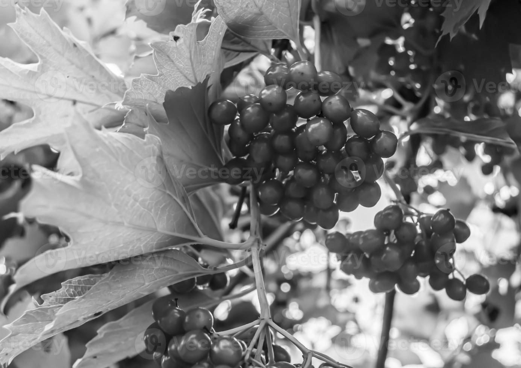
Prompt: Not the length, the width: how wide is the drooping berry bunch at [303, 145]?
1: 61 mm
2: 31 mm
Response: 1

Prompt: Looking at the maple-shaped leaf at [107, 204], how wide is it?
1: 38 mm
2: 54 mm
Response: 2

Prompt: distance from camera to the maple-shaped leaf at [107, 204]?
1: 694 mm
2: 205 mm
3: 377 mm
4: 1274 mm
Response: 2

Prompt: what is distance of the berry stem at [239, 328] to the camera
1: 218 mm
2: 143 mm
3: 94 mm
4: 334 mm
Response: 1

